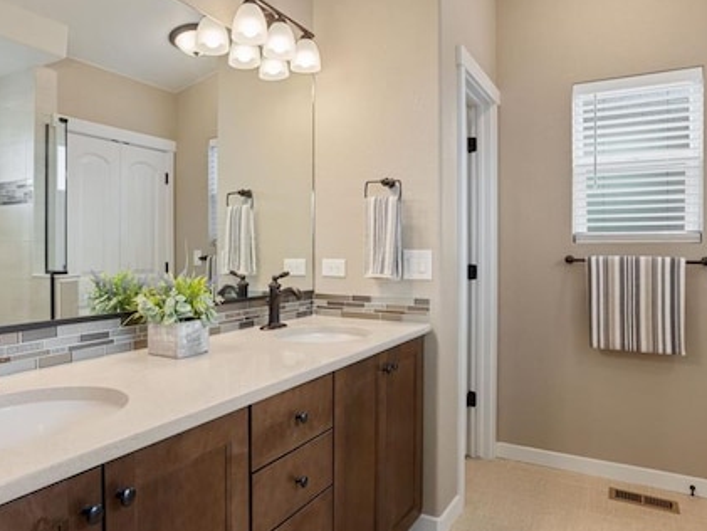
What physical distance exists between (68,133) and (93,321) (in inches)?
22.4

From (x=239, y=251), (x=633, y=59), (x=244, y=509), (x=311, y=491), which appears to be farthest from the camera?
(x=633, y=59)

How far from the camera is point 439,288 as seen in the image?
2350mm

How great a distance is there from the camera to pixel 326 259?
259cm

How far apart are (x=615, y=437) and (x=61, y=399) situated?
9.42 ft

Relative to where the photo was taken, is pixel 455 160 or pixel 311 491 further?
pixel 455 160

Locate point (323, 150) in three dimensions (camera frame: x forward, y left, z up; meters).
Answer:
(2.60, 0.16, 0.58)

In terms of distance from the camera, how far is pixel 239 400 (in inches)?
46.1

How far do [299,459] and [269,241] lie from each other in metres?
1.21

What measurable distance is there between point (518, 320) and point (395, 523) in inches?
61.7

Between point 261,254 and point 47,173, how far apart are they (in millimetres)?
1087

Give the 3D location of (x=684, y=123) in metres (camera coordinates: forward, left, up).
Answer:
(2.84, -1.72, 0.74)

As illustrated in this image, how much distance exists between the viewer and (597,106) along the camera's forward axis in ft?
9.84

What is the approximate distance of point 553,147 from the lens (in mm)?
3084

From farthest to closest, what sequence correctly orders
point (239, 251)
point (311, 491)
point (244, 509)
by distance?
point (239, 251), point (311, 491), point (244, 509)

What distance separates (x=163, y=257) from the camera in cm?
183

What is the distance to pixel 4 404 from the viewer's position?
1114mm

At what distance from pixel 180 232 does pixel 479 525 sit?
1.90 metres

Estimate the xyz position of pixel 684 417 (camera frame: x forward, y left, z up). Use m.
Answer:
(2.85, -1.74, -0.80)

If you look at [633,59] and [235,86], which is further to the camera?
[633,59]

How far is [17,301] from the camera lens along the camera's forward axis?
1317 mm

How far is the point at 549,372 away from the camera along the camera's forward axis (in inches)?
123

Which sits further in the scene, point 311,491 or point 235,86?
point 235,86
